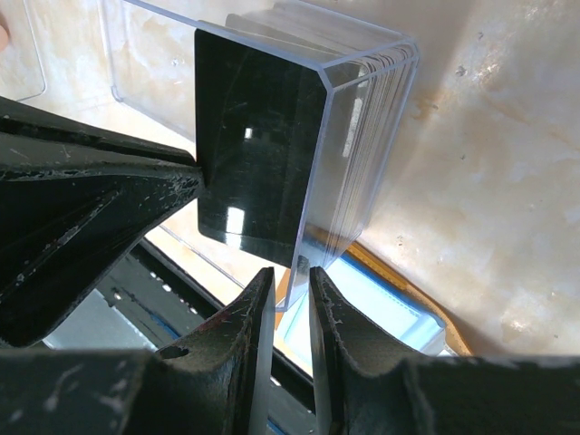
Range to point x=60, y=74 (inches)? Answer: Approximately 12 inches
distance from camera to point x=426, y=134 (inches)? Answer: Approximately 6 inches
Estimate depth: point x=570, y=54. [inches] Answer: Approximately 4 inches
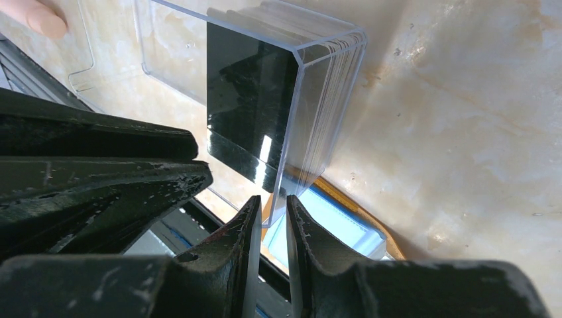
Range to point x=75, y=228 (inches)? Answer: Approximately 3 inches
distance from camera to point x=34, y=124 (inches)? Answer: Approximately 3 inches
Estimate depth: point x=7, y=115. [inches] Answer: Approximately 3 inches
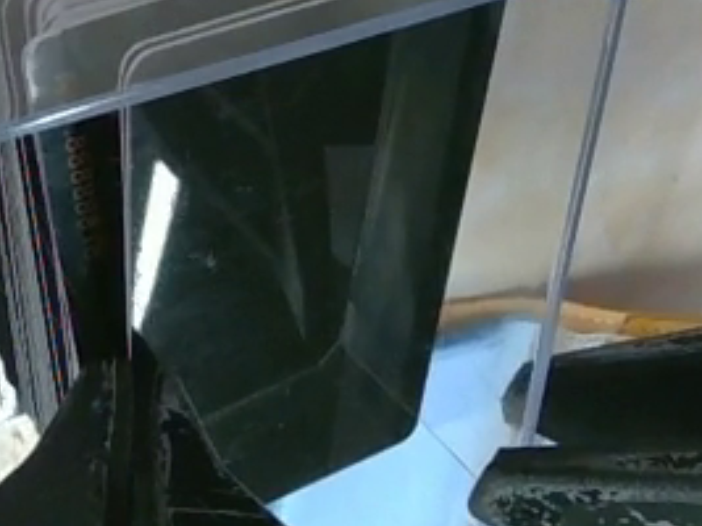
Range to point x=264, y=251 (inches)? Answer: Approximately 6 inches
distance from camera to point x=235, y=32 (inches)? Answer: Approximately 5 inches
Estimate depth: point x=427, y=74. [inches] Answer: Approximately 6 inches
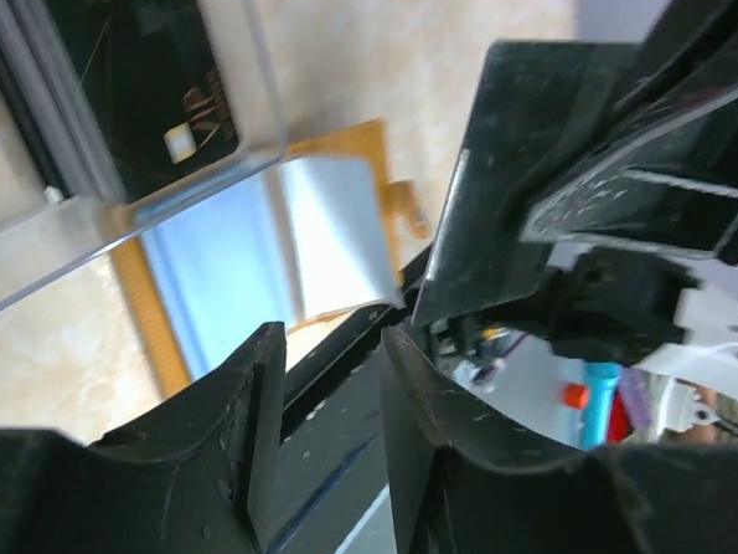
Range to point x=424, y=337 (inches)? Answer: Approximately 17 inches
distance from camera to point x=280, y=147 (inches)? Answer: Approximately 11 inches
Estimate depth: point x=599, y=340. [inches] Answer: Approximately 16 inches
